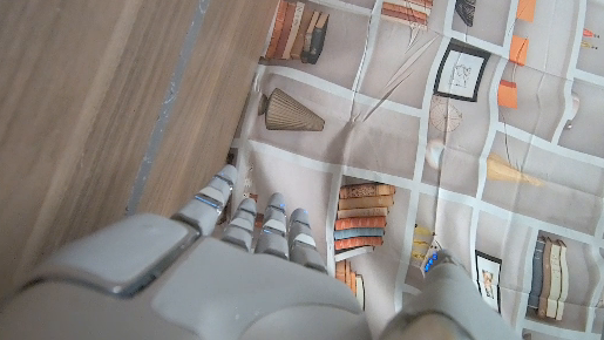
the surface at (592, 199)–the surface at (195, 2) distance (centimeters): 83
measured depth of the surface at (592, 199) (centimeters): 58
less depth (the surface at (581, 263) vs the surface at (195, 2)): surface at (195, 2)
lens-to-surface at (502, 297) distance (centimeters): 53
